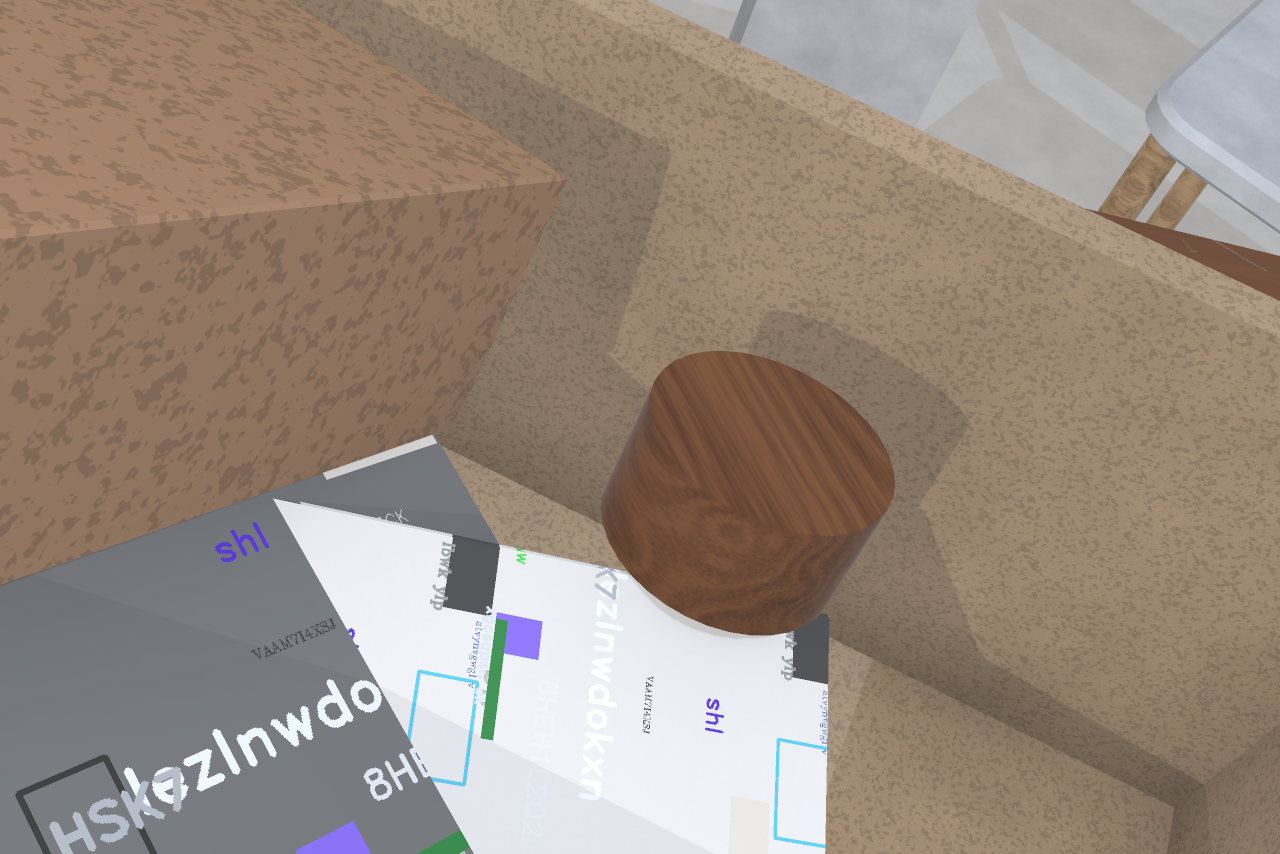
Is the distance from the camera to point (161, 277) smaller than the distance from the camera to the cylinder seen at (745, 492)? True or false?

True

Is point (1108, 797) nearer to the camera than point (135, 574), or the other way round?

point (135, 574)

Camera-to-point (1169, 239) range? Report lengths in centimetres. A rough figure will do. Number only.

62

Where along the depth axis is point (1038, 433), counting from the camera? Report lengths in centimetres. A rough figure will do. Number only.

37

